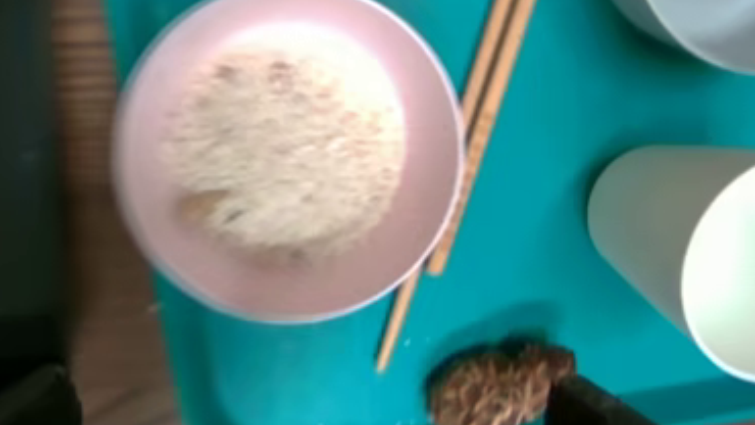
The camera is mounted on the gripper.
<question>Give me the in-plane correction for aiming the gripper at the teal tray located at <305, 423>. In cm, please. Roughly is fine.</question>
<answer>Getting the TCP in line with the teal tray takes 0cm to the left and 17cm down.</answer>
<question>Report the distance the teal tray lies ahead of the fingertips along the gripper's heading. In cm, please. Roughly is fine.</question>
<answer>The approach-axis offset between the TCP and the teal tray is 15cm.</answer>
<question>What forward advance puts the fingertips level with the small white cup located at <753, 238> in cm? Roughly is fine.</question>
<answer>The forward distance from the fingertips along the gripper's axis to the small white cup located at <753, 238> is 12cm.</answer>
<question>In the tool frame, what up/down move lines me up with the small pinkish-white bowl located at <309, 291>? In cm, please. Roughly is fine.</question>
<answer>For the arm to point straight at the small pinkish-white bowl located at <309, 291>, its up/down shift in the gripper frame is 8cm down.</answer>
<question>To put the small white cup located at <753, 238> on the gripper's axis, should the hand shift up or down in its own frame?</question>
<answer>In the end effector's frame, pointing straight at the small white cup located at <753, 238> requires the gripper to move down.</answer>
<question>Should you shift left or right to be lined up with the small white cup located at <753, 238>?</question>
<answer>Relative to my fingers, the small white cup located at <753, 238> is on my right.</answer>
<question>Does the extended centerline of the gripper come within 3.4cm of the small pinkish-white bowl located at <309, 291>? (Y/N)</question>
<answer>N</answer>
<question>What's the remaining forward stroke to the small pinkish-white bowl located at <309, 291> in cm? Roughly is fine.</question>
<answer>The gripper's remaining advance to be level with the small pinkish-white bowl located at <309, 291> is 14cm.</answer>
